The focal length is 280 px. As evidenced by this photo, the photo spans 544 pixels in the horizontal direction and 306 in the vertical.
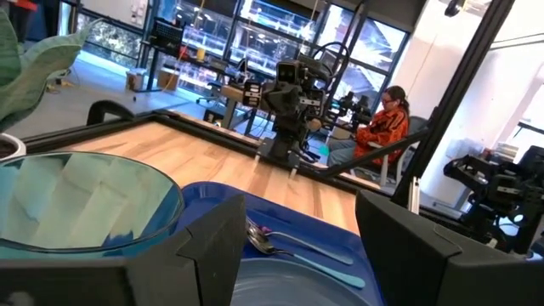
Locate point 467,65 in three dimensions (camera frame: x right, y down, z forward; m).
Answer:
(0.480, -0.224, 0.679)

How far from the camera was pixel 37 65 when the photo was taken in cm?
26.7

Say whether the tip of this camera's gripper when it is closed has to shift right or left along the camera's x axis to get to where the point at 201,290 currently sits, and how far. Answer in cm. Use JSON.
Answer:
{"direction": "left", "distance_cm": 2.6}

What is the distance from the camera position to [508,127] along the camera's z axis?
399.5 cm

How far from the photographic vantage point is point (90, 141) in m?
0.528

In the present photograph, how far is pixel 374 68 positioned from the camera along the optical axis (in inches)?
188.54

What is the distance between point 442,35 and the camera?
460.2 cm

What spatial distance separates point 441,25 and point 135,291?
5.791m

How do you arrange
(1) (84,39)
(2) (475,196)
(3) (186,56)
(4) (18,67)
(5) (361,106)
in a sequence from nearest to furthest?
1. (4) (18,67)
2. (1) (84,39)
3. (2) (475,196)
4. (5) (361,106)
5. (3) (186,56)

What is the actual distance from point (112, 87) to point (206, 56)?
1.526 metres

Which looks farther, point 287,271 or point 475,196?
point 475,196

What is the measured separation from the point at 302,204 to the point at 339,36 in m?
4.792

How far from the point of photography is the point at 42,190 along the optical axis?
149 millimetres

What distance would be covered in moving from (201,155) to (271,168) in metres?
0.190

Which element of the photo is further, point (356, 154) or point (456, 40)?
point (456, 40)

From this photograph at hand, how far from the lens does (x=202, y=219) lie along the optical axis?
0.258 feet

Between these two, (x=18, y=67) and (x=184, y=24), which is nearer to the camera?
(x=18, y=67)

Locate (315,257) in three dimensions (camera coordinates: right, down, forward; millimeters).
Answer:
(65, 161, 436)

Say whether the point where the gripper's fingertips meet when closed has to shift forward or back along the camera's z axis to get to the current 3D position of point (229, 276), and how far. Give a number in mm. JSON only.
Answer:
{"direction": "back", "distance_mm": 28}

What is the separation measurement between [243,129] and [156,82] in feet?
8.579

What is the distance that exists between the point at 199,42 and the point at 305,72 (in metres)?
4.447

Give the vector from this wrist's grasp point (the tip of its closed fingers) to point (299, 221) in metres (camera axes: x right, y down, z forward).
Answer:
(0.035, 0.100, 0.389)

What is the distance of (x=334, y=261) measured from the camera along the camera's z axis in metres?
0.443

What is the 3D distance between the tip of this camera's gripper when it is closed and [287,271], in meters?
0.238

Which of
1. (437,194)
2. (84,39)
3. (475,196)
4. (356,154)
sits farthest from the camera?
(437,194)

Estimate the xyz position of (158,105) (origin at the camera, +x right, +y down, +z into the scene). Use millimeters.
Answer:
(-1749, -752, 4132)

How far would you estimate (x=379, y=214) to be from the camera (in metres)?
0.085
